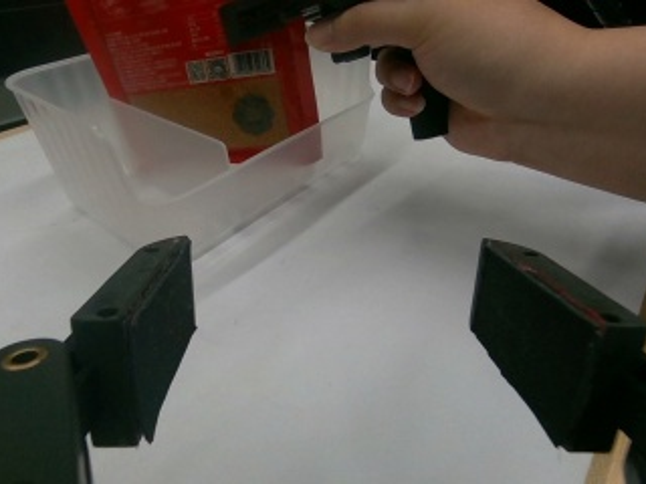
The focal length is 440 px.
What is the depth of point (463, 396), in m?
0.197
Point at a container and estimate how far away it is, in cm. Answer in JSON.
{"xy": [146, 174], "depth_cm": 33.7}
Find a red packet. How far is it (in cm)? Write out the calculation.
Position in the image: (235, 93)
Edge pixels: (103, 80), (311, 80)
Size in the image = 311 - 103 = 208 px
True size: about 14.9 cm
Depth = focal length * true size / size in the image = 440 * 14.9 / 208 = 31.5 cm
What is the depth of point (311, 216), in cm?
30.8
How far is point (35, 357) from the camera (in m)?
0.067
